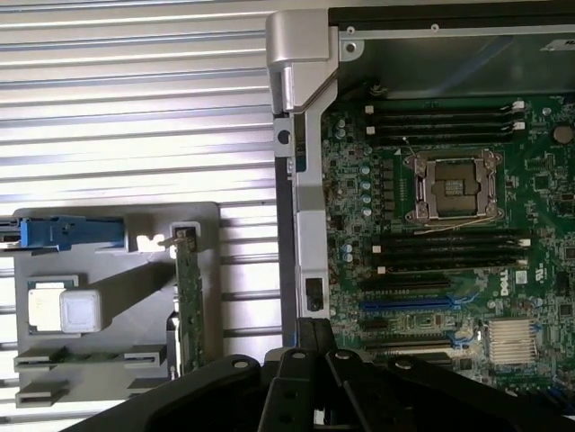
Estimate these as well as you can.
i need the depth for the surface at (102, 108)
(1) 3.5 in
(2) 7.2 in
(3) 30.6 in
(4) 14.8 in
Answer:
4
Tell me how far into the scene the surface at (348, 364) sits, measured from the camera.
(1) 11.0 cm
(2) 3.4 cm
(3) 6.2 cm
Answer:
1
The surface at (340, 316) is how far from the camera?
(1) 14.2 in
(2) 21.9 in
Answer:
1
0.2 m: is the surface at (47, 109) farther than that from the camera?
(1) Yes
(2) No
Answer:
1
